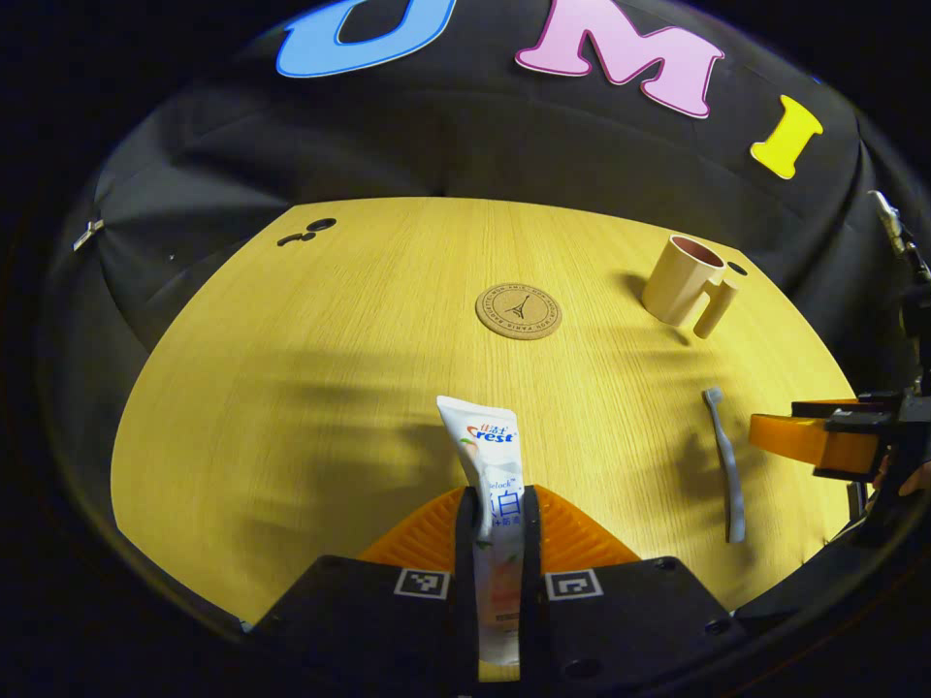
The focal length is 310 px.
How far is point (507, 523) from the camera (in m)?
0.11
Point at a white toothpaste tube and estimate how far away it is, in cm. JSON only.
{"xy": [489, 456], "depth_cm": 13.0}
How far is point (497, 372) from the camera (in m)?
0.27
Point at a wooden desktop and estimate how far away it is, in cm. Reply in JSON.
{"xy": [338, 388], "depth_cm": 23.6}
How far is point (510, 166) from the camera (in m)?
0.45
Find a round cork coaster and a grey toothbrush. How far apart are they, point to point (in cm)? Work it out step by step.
Round cork coaster: at (517, 309), depth ~ 32.2 cm
Grey toothbrush: at (725, 460), depth ~ 22.5 cm
Difference across the image ~ 26.0 cm
Depth difference = 32.2 - 22.5 = 9.7 cm
Straight-line distance = sqrt(difference across the image**2 + depth difference**2) = sqrt(26.0**2 + 9.7**2) = 27.8 cm
